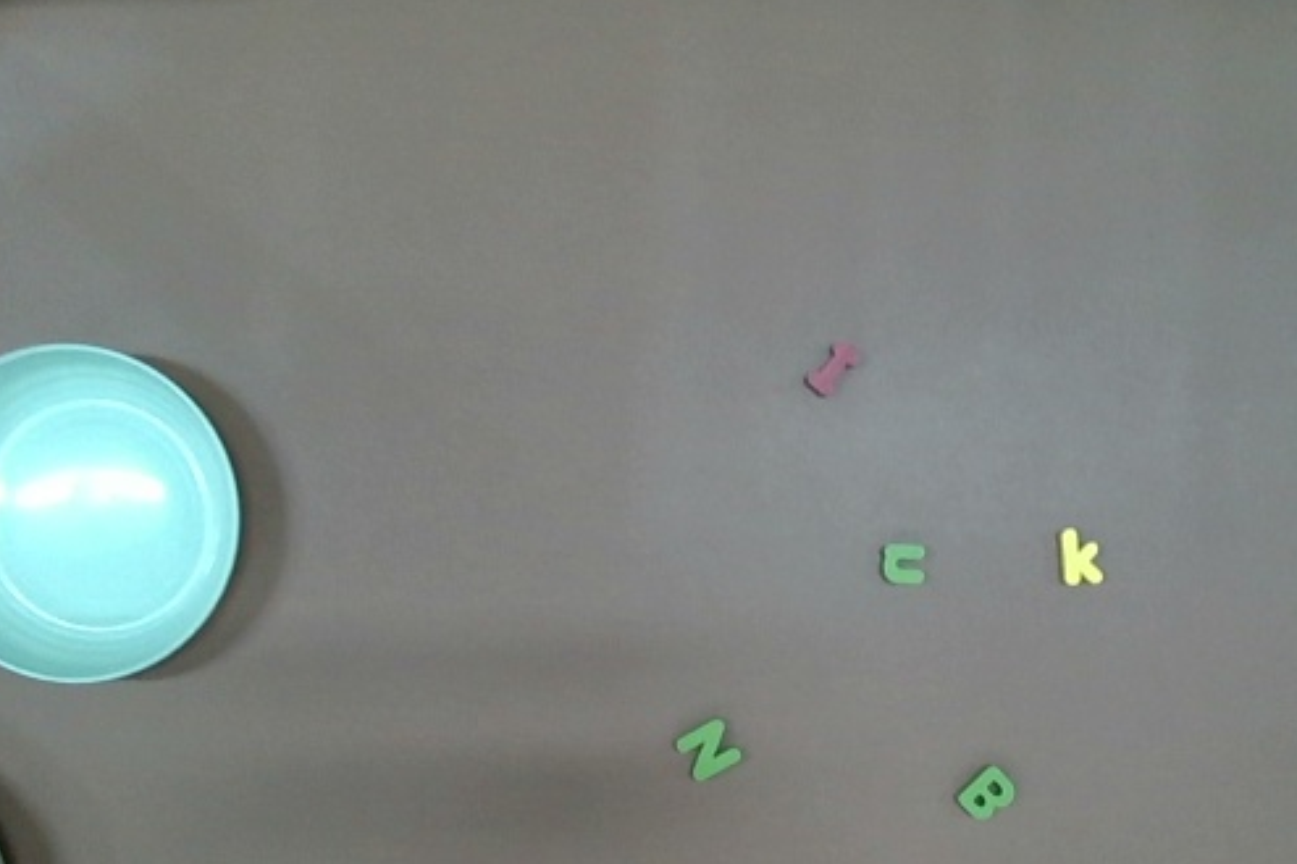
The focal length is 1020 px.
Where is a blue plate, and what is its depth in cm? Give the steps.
Location: (66, 481)
Opposite edges: (69, 345), (69, 681)
Apparent size = 681 - 345 = 336 px
Physical size ~ 19.9 cm
Distance from the camera = focal length * physical size / apparent size = 1020 * 19.9 / 336 = 60.4 cm
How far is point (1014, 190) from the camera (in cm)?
60.4
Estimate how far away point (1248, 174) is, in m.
0.602
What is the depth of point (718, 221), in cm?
60.7
